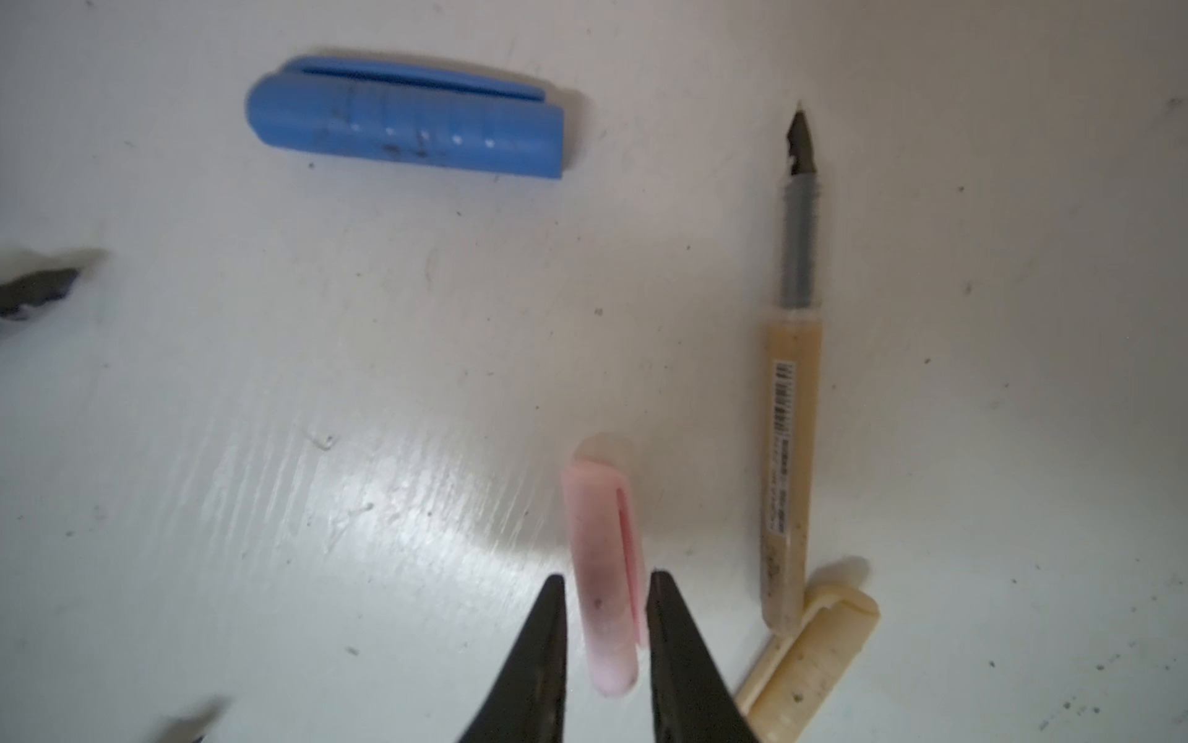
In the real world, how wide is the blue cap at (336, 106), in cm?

roughly 1.8 cm

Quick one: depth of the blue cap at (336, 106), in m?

About 0.076 m from the camera.

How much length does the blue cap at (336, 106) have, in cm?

Around 5.6 cm long.

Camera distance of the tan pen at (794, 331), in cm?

The camera is 9.5 cm from the tan pen at (794, 331).

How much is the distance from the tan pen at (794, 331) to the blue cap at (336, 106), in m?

The distance is about 0.102 m.

